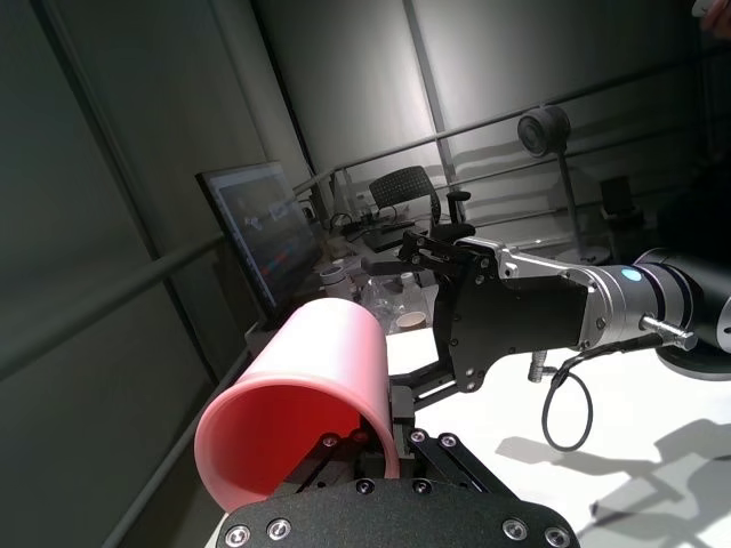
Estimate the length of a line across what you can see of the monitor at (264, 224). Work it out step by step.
Physical span ≈ 36.0 cm
Endpoints: (236, 168), (296, 288)
Span in the image = sqrt((296 - 236)^2 + (288 - 168)^2) = 134 px
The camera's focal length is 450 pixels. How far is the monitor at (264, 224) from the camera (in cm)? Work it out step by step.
Depth = focal length * physical span / span in the image = 450 * 36.0 / 134 = 120.9 cm
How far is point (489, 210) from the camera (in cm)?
355.2
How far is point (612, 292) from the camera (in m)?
0.288
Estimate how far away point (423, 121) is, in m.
3.447
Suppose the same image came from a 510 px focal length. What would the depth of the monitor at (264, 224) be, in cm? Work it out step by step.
Depth = focal length * physical span / span in the image = 510 * 36.0 / 134 = 137.0 cm
